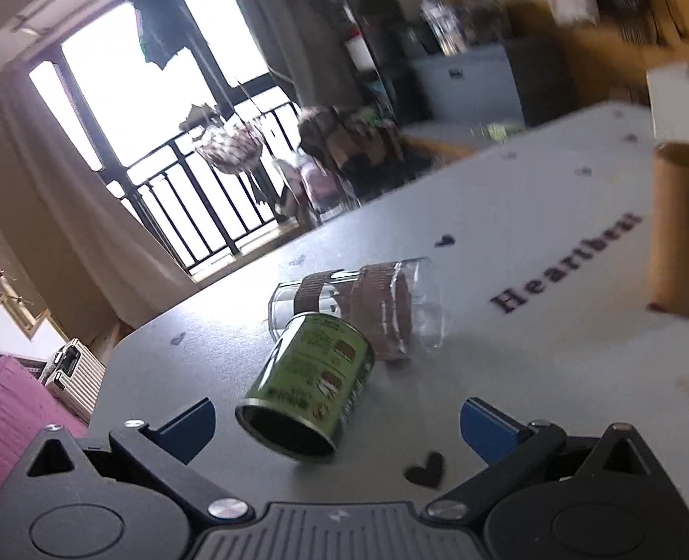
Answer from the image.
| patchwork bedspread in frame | nope |
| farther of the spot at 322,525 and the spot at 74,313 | the spot at 74,313 |
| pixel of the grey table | 538,349 |
